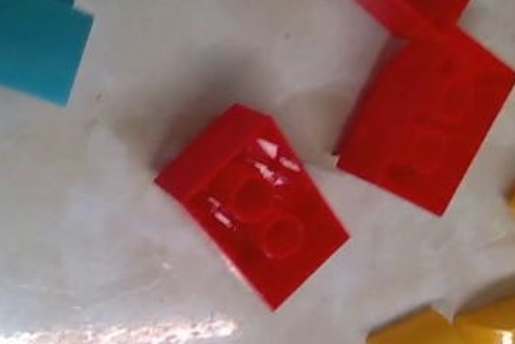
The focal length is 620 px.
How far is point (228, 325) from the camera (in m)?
0.20
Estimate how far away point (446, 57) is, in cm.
17.0
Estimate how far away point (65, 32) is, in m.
0.12
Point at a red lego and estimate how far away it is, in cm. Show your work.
Location: (252, 203)
Edge pixels: (199, 135), (319, 266)
Size in the image = sqrt((319 - 199)^2 + (266 - 135)^2) = 178 px
True size: about 5.1 cm
Depth = focal length * true size / size in the image = 620 * 5.1 / 178 = 17.8 cm
